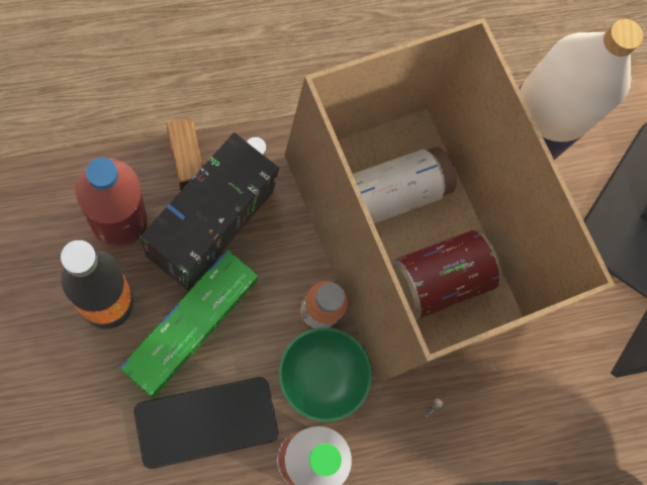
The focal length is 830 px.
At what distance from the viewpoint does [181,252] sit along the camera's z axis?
88.8 cm

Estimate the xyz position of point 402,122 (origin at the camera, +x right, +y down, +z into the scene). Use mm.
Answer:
(100, -152, 1058)

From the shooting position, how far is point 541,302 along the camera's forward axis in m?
0.96

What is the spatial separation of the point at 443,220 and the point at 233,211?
0.907 feet

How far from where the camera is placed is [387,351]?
0.89 meters

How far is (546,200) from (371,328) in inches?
9.06

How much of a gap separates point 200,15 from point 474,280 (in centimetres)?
110.3

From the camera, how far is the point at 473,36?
0.89 meters

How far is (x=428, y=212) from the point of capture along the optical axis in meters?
1.03

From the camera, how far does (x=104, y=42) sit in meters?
1.76

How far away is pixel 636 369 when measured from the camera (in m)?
0.84

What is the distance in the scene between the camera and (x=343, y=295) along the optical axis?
893 millimetres

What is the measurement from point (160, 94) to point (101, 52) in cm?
15.7

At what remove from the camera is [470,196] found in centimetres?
103.7

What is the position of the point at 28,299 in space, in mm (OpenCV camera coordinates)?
(-339, 66, 942)

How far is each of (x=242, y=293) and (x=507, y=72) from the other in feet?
1.22

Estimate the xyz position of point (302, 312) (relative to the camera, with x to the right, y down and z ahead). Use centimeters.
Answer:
(-2.4, 8.1, 95.2)
